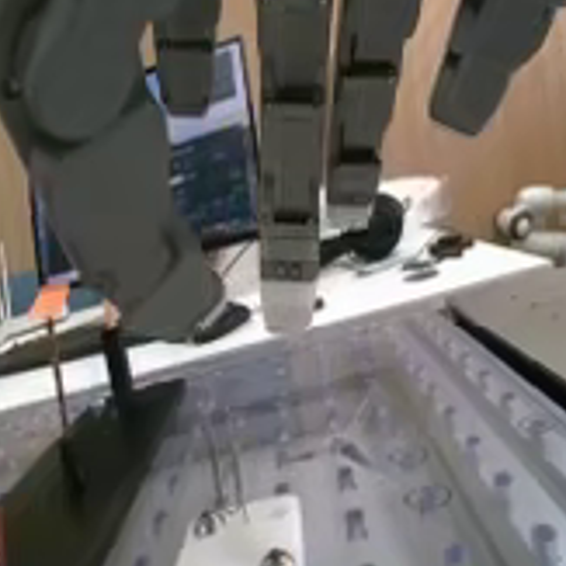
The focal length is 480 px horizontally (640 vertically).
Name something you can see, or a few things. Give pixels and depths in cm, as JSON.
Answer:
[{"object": "paper clip", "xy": [237, 477], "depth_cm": 20.2}, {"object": "black bracket", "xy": [95, 480], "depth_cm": 21.0}]

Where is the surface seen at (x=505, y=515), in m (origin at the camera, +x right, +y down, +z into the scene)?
(0.067, 0.053, 0.147)

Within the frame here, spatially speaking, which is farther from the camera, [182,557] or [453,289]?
[453,289]

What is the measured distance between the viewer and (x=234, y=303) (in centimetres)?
74.8

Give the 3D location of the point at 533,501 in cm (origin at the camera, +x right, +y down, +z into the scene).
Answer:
(7.7, 5.1, 15.0)

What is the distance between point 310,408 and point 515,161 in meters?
2.764

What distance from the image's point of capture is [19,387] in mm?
740

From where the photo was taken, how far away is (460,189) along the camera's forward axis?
249.3cm

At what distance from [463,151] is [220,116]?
1854mm

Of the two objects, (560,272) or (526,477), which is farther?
(560,272)

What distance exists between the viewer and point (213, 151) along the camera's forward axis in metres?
0.982

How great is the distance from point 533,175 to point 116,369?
2844 millimetres

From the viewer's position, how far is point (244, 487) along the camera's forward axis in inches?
7.66

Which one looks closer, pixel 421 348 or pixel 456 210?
pixel 421 348

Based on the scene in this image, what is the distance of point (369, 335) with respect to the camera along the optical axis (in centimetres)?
33.1

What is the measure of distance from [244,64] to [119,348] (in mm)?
776

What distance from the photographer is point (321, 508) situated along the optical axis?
171mm

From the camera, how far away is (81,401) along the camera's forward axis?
0.352m
